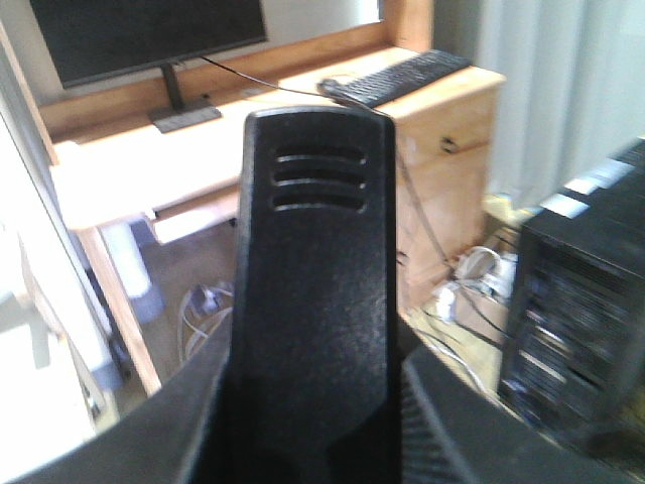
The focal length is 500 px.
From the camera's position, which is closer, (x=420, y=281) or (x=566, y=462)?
(x=566, y=462)

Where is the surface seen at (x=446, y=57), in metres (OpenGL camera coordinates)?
(0.388, 0.459, -1.419)

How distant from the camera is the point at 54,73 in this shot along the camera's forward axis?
127.2 centimetres

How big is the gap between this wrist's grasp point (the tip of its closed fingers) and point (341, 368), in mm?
28

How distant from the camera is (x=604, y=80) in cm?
144.4

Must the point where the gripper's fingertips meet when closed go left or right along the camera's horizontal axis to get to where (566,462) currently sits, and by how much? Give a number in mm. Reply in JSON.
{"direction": "right", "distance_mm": 34}

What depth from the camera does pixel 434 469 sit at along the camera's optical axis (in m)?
0.080

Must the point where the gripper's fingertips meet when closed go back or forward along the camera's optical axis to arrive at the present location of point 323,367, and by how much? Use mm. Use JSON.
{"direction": "back", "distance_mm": 27}

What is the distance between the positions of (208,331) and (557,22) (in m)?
1.458

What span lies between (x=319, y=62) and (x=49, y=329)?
1087mm

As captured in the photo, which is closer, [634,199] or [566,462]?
[566,462]

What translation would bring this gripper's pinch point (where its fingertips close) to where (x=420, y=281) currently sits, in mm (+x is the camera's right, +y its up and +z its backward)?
(352, -168, -1468)

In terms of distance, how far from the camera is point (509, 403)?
4.235 ft

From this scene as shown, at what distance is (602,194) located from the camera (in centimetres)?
106.3

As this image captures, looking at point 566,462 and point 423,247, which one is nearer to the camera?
point 566,462

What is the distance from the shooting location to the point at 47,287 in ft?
4.067

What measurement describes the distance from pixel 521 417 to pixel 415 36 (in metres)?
1.130

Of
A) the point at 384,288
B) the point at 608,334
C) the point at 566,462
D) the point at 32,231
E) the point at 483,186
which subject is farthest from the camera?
the point at 483,186

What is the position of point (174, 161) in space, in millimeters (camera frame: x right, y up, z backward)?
(-296, 127, -1091)

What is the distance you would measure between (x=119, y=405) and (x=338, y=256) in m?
1.536

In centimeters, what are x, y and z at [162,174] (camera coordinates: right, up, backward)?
(-30.9, 9.4, -104.3)

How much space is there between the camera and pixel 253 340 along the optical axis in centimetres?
9.4

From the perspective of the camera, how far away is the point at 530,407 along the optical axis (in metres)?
1.231

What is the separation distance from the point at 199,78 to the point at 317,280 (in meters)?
1.429

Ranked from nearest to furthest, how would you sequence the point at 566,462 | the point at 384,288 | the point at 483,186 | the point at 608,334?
the point at 566,462
the point at 384,288
the point at 608,334
the point at 483,186

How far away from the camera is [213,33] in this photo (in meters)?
1.224

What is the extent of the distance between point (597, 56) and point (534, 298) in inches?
32.11
